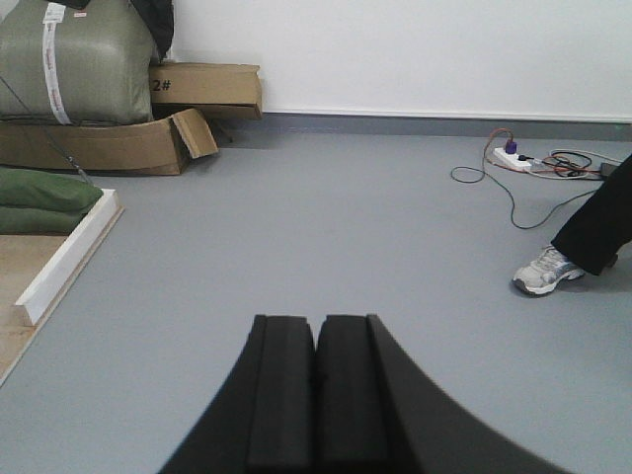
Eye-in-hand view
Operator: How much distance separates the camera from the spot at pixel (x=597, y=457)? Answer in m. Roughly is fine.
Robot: Its depth is about 1.09 m.
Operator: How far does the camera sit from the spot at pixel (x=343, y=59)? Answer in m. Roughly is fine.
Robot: Approximately 2.44 m.
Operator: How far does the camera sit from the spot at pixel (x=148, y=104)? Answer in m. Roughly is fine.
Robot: Roughly 2.07 m.
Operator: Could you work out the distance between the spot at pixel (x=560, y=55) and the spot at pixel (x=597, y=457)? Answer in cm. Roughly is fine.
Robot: Looks like 194 cm.
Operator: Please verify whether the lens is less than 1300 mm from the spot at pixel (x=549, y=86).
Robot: No
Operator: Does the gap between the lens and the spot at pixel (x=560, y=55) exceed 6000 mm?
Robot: No
